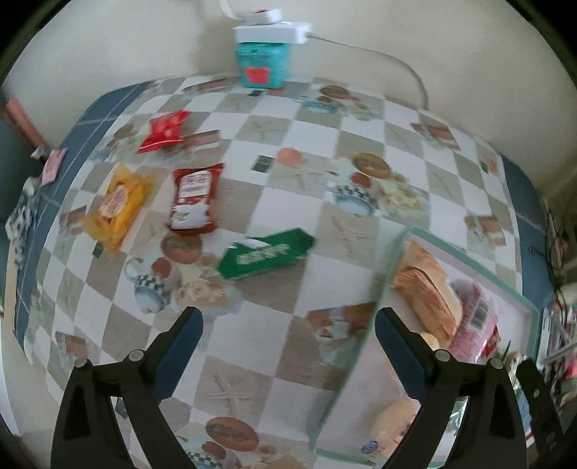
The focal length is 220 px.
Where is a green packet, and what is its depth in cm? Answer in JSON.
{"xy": [267, 254], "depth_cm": 16.9}
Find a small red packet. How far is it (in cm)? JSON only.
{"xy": [166, 132], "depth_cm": 22.9}
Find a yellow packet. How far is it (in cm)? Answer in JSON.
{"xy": [117, 206], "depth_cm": 18.9}
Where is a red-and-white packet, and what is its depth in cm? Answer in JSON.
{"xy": [195, 198], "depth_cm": 20.5}
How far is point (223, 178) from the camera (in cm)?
24.1
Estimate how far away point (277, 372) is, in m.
0.17
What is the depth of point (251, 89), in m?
0.31
